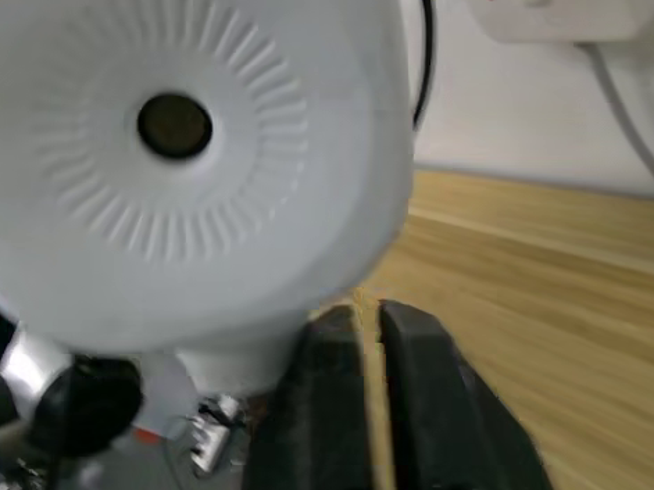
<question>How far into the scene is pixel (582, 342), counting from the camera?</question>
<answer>Roughly 36.2 centimeters from the viewpoint.</answer>
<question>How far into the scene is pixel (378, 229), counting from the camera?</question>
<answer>Roughly 6.7 centimeters from the viewpoint.</answer>
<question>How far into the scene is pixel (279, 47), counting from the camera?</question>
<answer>Roughly 6.1 centimeters from the viewpoint.</answer>
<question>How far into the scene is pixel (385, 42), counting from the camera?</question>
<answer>Roughly 6.2 centimeters from the viewpoint.</answer>
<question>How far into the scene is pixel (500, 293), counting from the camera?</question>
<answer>Roughly 42.7 centimeters from the viewpoint.</answer>
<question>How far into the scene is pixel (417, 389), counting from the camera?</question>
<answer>Roughly 6.8 centimeters from the viewpoint.</answer>
